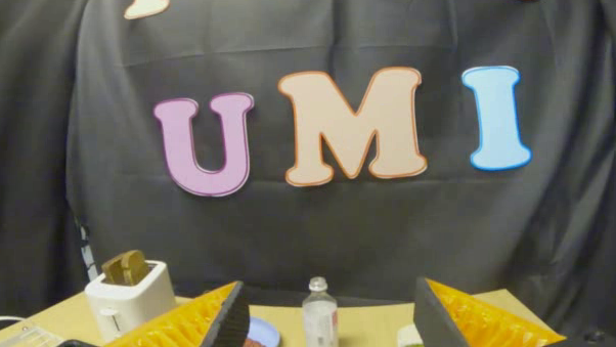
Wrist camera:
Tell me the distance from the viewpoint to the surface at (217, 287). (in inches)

36.0

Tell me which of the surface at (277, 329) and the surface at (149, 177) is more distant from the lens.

surface at (149, 177)

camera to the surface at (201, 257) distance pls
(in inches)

35.9

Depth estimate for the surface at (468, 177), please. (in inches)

31.0

